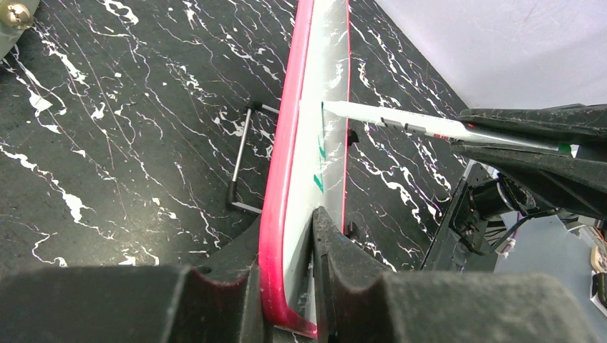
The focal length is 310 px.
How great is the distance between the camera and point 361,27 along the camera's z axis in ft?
2.03

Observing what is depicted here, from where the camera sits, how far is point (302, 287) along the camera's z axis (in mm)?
105

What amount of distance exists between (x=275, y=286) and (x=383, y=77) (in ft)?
1.88

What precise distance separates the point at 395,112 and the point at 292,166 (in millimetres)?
91

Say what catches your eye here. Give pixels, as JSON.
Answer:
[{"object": "whiteboard", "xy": [304, 153]}]

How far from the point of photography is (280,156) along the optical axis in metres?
0.09

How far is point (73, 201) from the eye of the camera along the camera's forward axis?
271mm

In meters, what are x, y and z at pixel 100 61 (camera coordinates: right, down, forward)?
(-0.213, -0.123, 0.330)

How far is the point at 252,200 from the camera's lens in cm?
35.7

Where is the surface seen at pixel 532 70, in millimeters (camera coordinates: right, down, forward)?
(487, -217, 632)

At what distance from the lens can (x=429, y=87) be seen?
0.66 metres

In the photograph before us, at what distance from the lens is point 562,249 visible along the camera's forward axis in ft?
2.21

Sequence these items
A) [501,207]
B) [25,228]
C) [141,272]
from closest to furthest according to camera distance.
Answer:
1. [141,272]
2. [25,228]
3. [501,207]

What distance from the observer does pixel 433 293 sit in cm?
3.2

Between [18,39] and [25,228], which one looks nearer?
[25,228]

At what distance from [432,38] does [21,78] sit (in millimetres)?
736

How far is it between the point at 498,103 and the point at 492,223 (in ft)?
1.04

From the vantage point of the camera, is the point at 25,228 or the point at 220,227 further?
the point at 220,227
